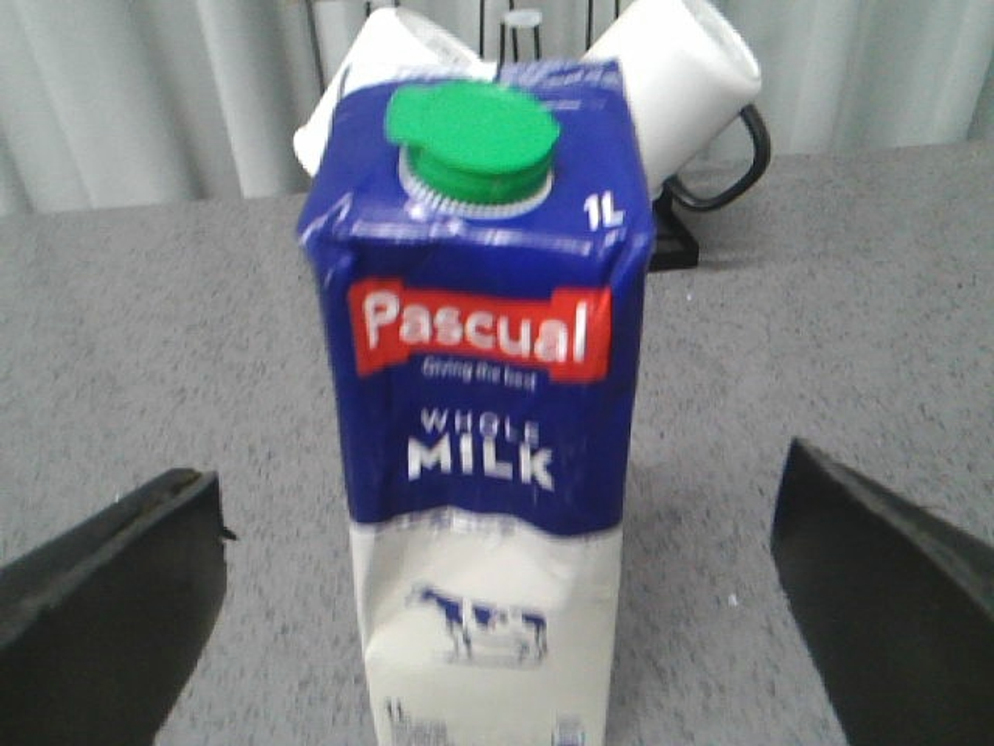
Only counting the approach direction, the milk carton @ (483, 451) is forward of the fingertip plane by 0.060m.
